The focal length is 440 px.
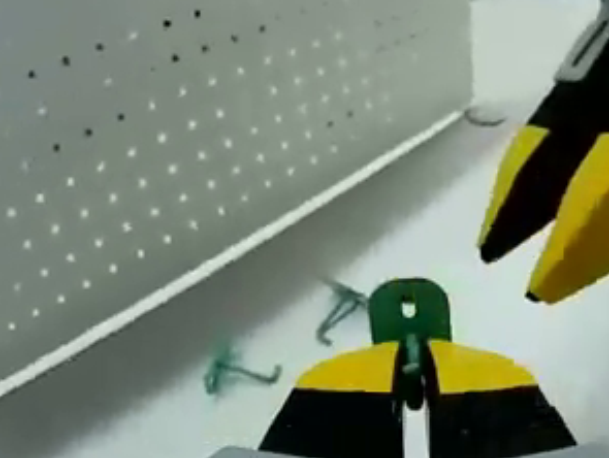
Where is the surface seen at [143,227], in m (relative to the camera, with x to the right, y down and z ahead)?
(-0.126, 0.004, 0.328)

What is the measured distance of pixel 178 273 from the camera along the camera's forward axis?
36.2 centimetres

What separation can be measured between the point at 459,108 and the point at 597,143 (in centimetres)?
46.7

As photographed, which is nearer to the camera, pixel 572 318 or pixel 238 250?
pixel 572 318

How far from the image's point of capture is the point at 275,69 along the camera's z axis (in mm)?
342

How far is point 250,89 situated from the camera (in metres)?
0.337

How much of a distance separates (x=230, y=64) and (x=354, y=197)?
0.182 metres

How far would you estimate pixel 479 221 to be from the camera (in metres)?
0.360

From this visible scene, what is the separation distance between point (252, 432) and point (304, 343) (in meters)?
0.076

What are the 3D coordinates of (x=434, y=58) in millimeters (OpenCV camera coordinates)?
(145, -192, 455)

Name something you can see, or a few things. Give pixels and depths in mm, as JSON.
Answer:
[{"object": "white perforated pegboard", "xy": [131, 69], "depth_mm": 273}]

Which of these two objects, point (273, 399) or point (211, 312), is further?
point (211, 312)

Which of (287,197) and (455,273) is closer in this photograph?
(455,273)

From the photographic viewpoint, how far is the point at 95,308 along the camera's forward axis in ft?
1.068

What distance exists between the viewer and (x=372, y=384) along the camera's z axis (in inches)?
3.57

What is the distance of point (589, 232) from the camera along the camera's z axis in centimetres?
9.0

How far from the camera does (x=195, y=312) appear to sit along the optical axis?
34.6 centimetres

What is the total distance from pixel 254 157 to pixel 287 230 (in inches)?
3.11
